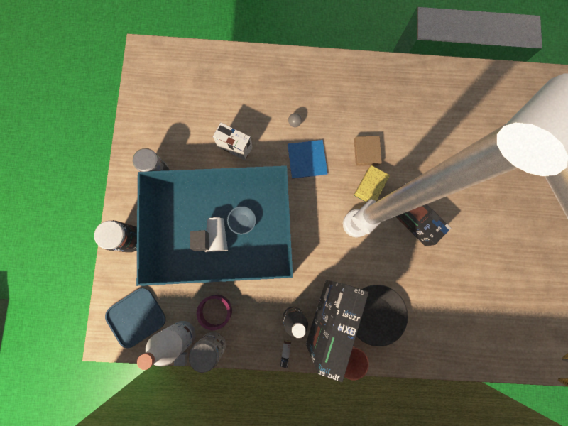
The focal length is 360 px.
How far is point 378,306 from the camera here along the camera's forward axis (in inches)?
41.06

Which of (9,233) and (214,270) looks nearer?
(214,270)

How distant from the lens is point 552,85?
315mm

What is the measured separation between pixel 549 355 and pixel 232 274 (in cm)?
94.2

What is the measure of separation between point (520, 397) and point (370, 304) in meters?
1.300

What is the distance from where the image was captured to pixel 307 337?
102.6 cm

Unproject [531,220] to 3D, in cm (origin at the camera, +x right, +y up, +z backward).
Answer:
(75.3, -2.3, -109.9)

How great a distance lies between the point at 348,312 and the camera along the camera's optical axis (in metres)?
0.755

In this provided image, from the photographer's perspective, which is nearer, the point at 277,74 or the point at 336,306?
the point at 336,306

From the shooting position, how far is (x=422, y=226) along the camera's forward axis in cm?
101.4

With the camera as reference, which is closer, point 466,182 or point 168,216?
point 466,182

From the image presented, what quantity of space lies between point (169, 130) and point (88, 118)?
107.1 centimetres

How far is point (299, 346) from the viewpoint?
3.359 feet

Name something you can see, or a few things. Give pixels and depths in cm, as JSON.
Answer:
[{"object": "plate", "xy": [382, 317], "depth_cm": 103.9}, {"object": "bottle", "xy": [295, 321], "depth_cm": 84.8}, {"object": "box", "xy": [335, 328], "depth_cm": 74.9}, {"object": "jar", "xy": [206, 352], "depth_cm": 87.3}]

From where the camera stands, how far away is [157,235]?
1057mm

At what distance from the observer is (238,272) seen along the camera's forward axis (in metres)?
1.048

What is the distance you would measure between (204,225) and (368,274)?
50.6 cm

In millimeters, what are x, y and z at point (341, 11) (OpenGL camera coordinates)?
(323, 1141, -2037)
